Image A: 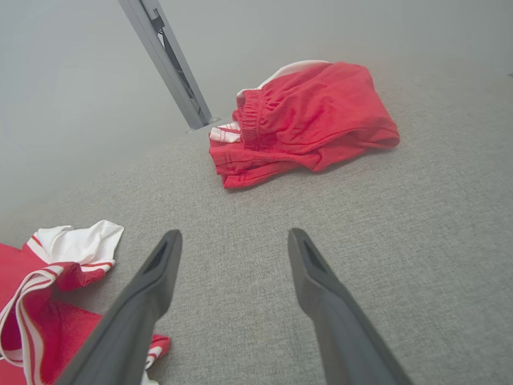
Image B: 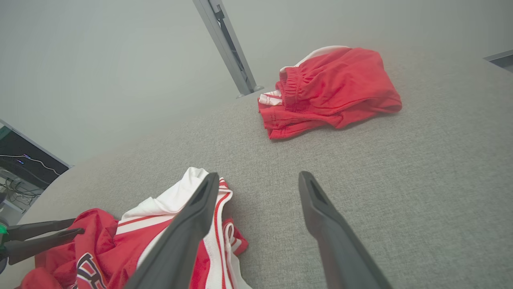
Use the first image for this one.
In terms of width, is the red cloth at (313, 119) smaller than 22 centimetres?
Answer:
Yes
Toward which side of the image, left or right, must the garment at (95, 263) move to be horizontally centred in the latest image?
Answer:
Right
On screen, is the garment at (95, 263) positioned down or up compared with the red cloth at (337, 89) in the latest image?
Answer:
Down
